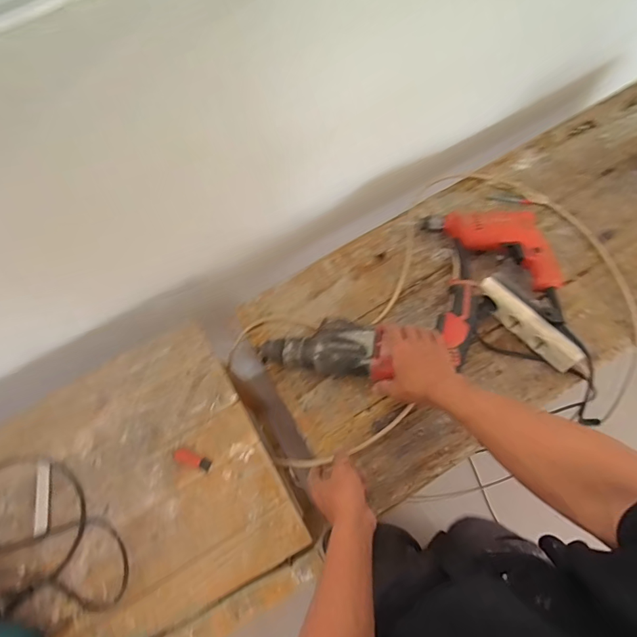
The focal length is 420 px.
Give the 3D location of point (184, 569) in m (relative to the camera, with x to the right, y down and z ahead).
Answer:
(-0.197, 0.367, 0.615)

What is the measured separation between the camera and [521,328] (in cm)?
70.6

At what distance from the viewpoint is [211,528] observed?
63.6cm

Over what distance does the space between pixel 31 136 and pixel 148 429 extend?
577mm

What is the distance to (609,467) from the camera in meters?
0.371

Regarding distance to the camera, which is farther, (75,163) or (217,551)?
(75,163)

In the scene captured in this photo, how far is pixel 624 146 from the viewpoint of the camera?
2.901ft

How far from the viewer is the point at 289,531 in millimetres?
618

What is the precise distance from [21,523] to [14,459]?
10.2cm

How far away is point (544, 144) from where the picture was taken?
34.42 inches

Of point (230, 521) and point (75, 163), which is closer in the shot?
point (230, 521)

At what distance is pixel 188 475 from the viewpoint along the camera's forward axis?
66.0cm

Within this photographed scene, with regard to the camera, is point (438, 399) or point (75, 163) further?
point (75, 163)

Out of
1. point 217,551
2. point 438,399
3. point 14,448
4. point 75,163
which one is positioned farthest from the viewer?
point 75,163

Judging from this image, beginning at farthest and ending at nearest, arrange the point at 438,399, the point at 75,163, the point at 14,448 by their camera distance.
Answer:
the point at 75,163 > the point at 14,448 > the point at 438,399

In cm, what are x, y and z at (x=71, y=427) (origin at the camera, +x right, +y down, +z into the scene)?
(-41.3, 18.2, 70.2)

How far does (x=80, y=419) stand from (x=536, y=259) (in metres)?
0.821

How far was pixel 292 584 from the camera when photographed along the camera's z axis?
0.593m

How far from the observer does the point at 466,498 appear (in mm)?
1243

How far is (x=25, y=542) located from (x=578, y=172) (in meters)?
1.209

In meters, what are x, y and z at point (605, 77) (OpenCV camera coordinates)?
(0.669, -0.561, 0.978)

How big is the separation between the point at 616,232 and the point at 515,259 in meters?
0.215

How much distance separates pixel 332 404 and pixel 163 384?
293mm
